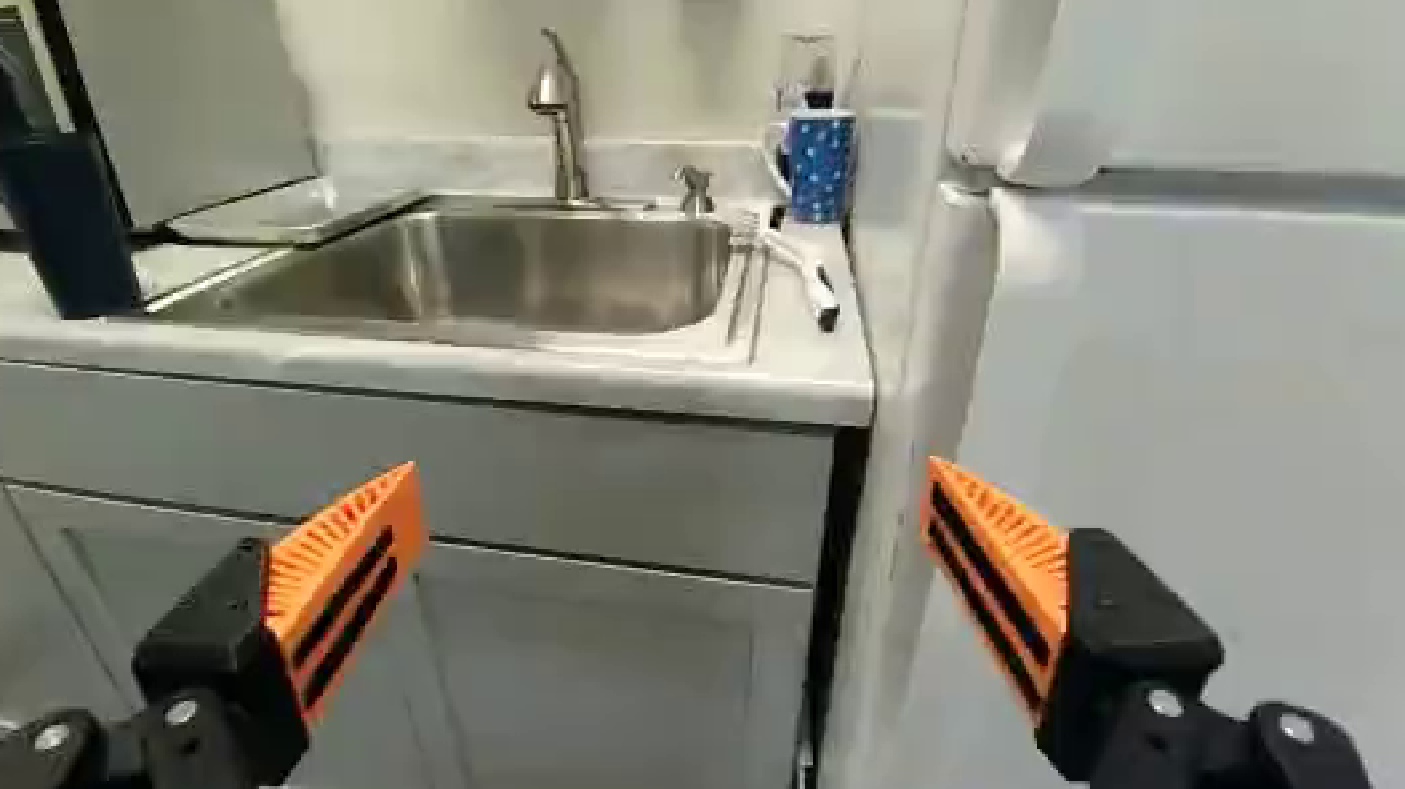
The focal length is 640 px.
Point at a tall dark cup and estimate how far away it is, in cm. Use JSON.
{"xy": [65, 227], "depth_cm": 59.2}
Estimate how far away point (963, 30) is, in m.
0.288
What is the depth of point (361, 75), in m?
1.083
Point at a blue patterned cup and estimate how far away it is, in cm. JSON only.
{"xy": [817, 163], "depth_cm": 82.0}
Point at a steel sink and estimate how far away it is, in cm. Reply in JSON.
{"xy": [507, 273], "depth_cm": 100.0}
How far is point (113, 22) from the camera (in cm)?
75.4
